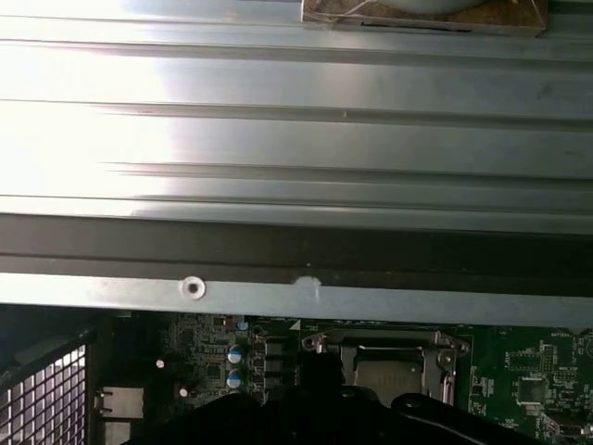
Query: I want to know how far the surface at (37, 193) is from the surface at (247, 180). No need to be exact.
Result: about 6 in
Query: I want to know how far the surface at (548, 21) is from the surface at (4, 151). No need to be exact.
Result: about 15 in
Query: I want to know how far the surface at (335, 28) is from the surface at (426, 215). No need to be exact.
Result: about 6 in
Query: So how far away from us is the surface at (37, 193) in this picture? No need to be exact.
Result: about 10 in
